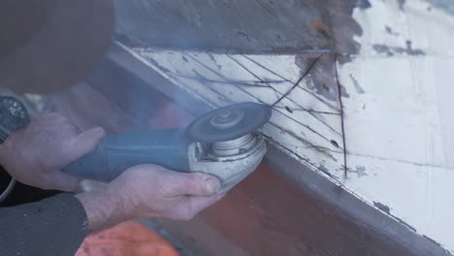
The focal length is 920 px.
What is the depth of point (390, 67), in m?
1.063
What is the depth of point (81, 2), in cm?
176.2
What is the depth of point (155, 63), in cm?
156.8
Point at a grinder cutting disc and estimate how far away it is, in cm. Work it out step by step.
Position in the image: (229, 122)
Opposite edges: (186, 135), (271, 111)
Size in the image = √((271 − 186)² + (135 − 111)²) = 88 px
Actual size ≈ 12.3 cm
Distance from the camera = focal length × actual size / size in the image = 920 × 12.3 / 88 = 128.6 cm
